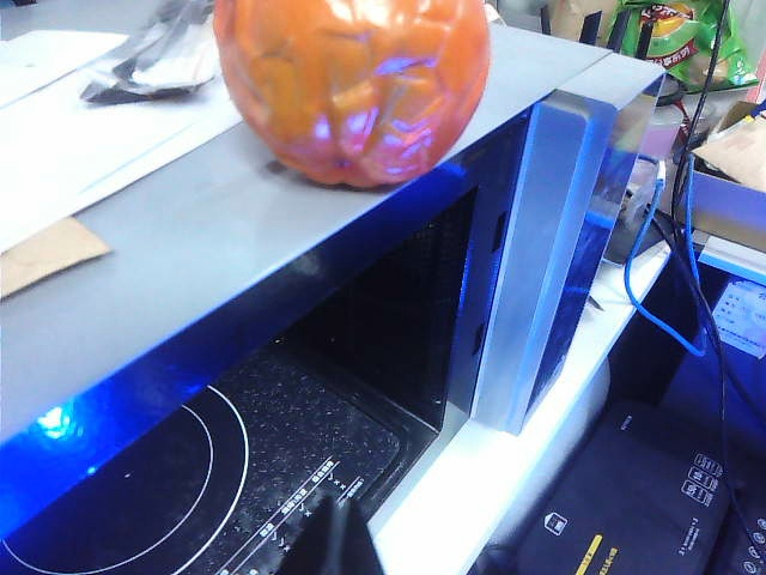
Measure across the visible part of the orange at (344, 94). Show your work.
Actual span ~ 6.9 cm
Opposite edges: (230, 94), (482, 94)
Apparent span = 482 - 230 = 252 px
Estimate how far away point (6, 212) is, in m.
0.145
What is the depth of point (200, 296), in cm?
12.8
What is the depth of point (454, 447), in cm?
38.0
